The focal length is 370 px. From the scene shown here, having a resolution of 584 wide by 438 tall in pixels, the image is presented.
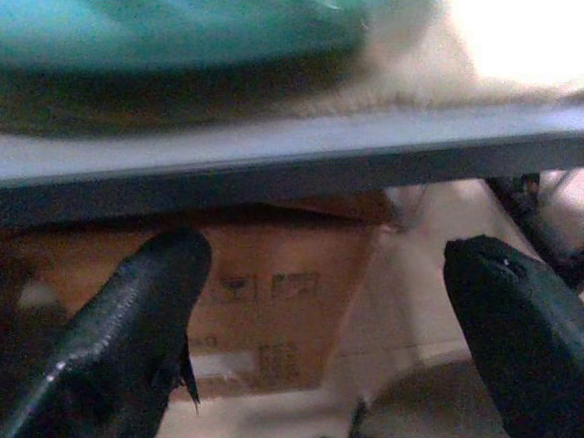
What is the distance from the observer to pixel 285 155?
0.109 m

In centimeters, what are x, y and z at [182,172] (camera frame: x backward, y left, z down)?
(-10.5, 3.2, -1.3)

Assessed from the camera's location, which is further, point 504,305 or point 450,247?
point 450,247

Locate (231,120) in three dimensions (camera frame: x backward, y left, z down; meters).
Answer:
(-0.113, 0.019, -0.030)

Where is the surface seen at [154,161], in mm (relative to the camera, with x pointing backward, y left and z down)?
(-104, 39, -16)

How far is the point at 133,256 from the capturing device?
8.0cm

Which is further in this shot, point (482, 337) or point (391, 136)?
point (391, 136)

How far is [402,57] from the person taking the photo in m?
0.118

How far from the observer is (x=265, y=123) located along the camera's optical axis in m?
0.113

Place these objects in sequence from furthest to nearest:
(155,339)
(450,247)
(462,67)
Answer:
(462,67), (450,247), (155,339)

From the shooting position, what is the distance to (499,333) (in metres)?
0.074

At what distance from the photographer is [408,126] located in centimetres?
11.6

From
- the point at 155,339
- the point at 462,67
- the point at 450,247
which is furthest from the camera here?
the point at 462,67

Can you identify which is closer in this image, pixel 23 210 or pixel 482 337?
pixel 482 337

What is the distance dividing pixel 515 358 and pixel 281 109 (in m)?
0.089

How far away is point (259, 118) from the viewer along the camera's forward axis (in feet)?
0.375

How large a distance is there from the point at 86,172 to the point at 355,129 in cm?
7.8

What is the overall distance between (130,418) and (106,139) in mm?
77

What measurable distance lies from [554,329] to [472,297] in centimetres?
2.3

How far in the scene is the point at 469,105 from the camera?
12.4 centimetres

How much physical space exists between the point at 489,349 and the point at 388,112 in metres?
0.075

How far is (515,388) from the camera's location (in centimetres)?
6.9
